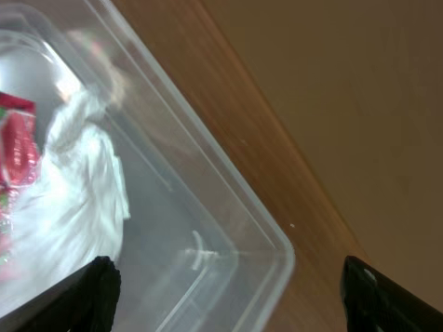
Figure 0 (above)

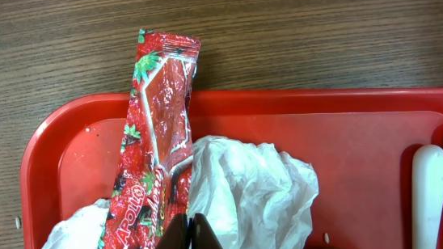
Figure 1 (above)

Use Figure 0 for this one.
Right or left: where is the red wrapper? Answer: left
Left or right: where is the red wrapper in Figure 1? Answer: left
